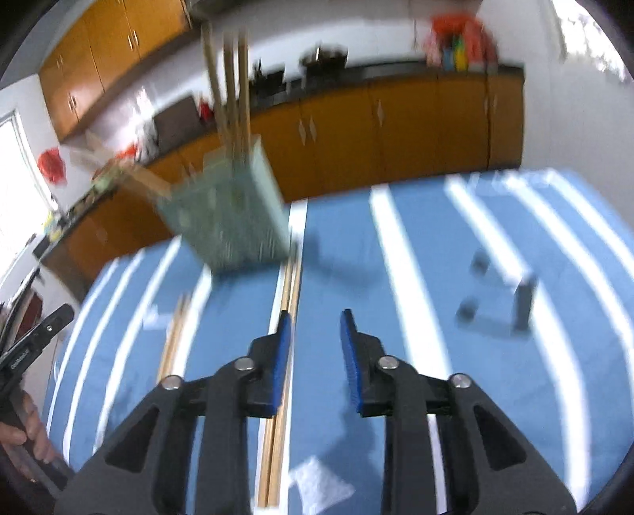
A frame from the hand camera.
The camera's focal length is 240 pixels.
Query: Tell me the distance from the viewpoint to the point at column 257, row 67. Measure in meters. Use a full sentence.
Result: The point at column 257, row 67 is at a depth of 1.058 m.
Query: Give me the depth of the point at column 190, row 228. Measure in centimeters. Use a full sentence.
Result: The point at column 190, row 228 sits 25.2 cm from the camera.
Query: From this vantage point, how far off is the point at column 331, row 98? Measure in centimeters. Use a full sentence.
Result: Relative to the camera, the point at column 331, row 98 sits at a depth of 106.9 cm.
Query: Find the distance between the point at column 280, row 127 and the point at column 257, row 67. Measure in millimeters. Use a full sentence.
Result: A straight line from the point at column 280, row 127 to the point at column 257, row 67 would be 445 mm long.
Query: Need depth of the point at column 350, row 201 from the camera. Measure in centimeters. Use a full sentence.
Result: Along the camera's viewing axis, the point at column 350, row 201 is 37.7 cm out.
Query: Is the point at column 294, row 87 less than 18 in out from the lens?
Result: no
